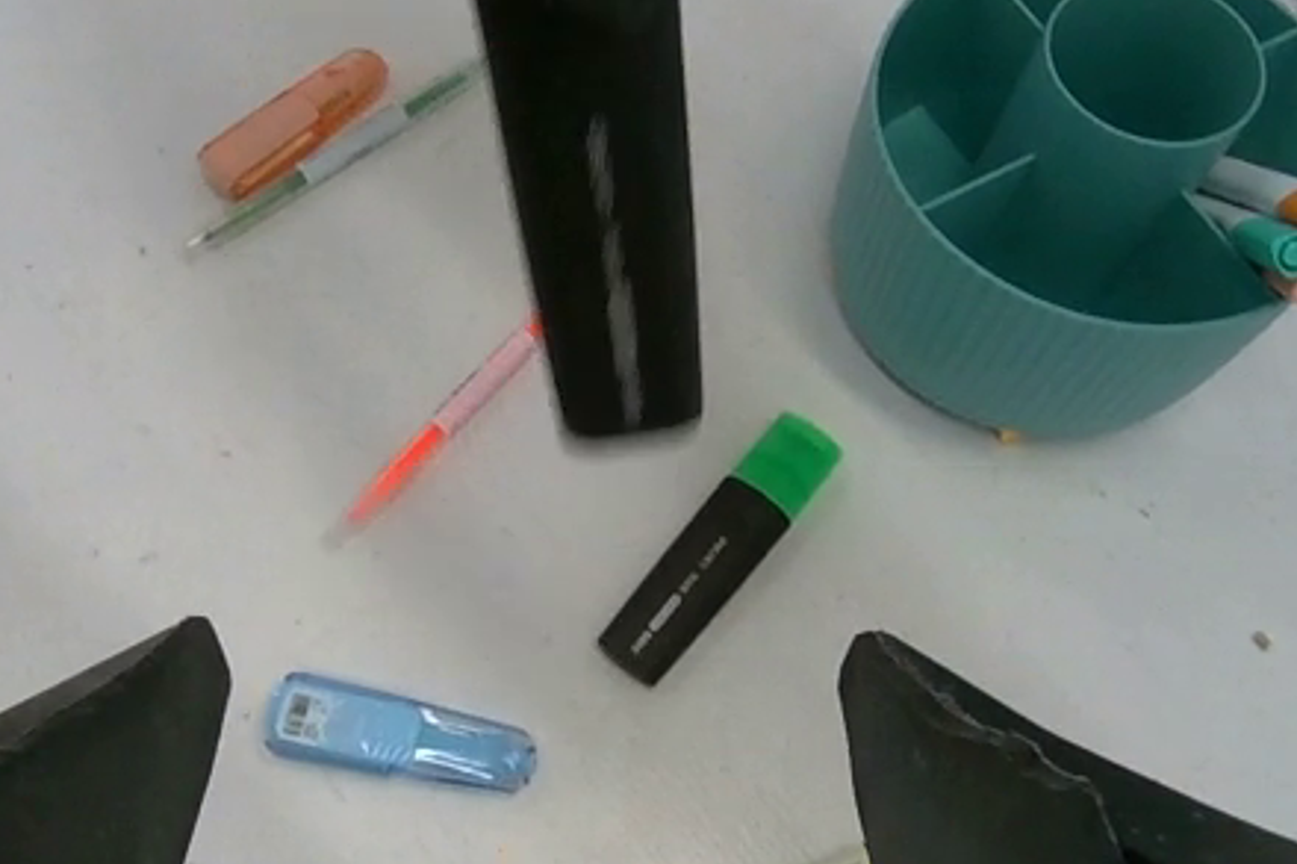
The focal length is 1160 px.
What is the depth value of the orange pen located at (293,122)? Approx. 448 millimetres
Teleop here, how wide is the green cap so I can set the jaws? Approx. 25 millimetres
Between the orange pen located at (293,122) and the green cap located at (791,461), how far is it? Approx. 235 millimetres
